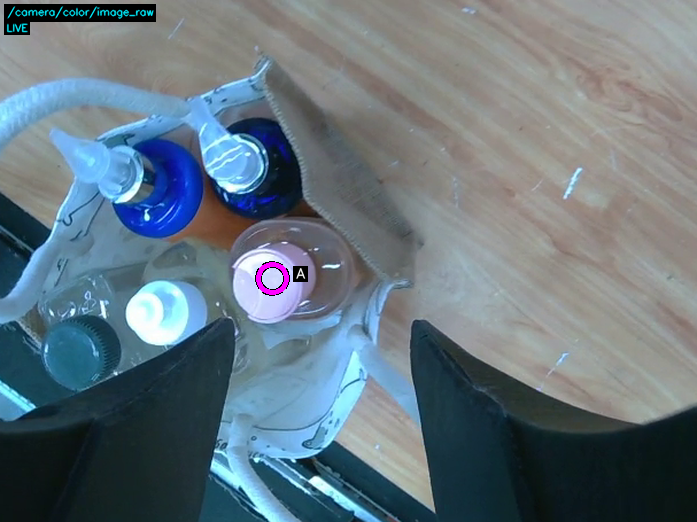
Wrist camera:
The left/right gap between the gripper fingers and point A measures 2.0 cm left.
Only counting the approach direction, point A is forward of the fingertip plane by 2.9 cm.
